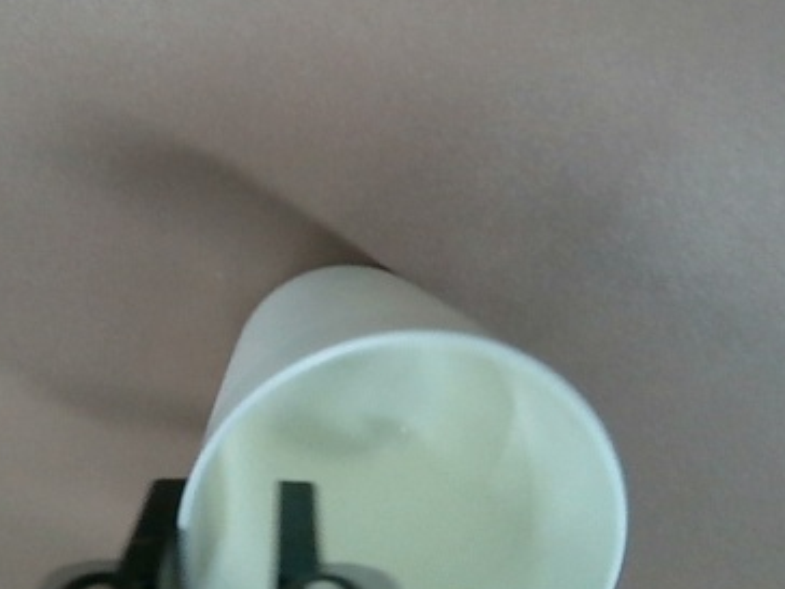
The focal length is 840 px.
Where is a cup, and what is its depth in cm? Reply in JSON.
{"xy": [464, 471], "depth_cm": 19.9}
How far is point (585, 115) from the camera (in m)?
0.21
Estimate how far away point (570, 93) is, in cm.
20.6
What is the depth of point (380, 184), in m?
0.21
